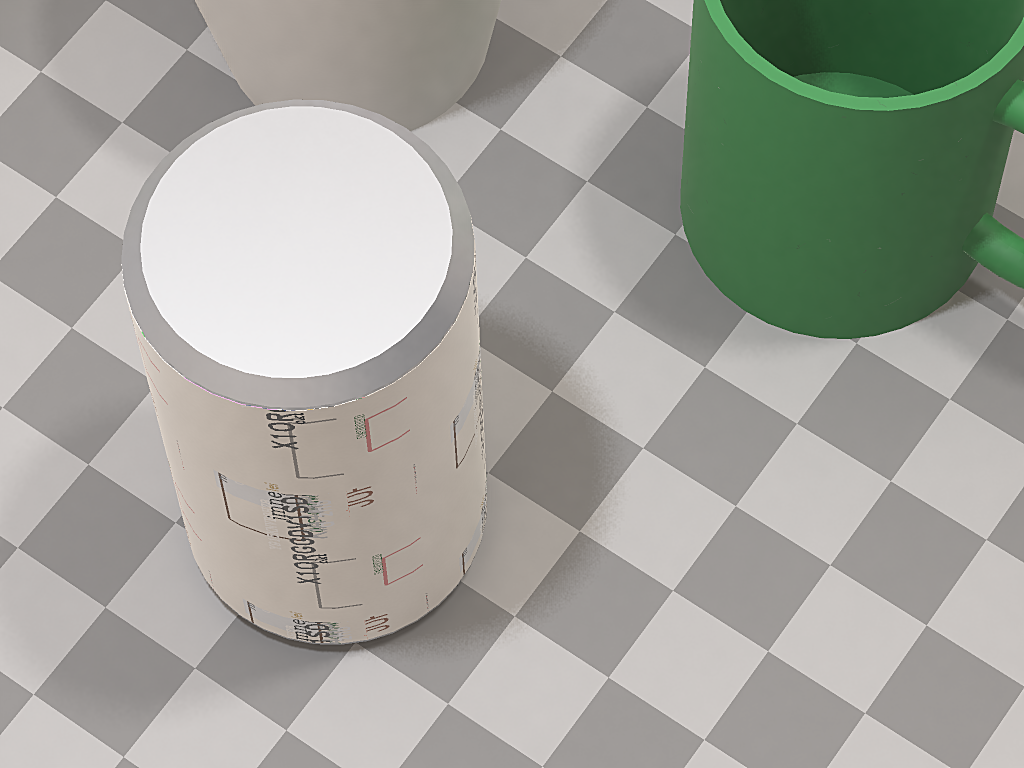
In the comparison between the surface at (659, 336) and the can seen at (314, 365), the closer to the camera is the can seen at (314, 365).
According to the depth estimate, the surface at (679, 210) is 72.8 centimeters from the camera.
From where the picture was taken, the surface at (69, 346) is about 71.4 centimeters away.
